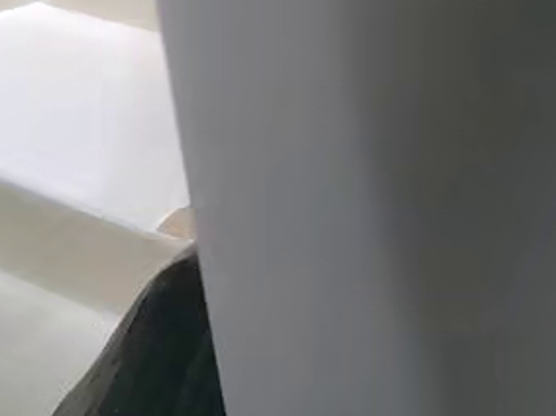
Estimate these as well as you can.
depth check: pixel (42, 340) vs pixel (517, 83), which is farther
Pixel (42, 340)
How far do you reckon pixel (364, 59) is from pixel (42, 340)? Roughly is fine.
13 cm
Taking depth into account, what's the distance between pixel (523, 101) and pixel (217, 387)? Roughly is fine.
3 cm
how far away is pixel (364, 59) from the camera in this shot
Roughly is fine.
5 cm
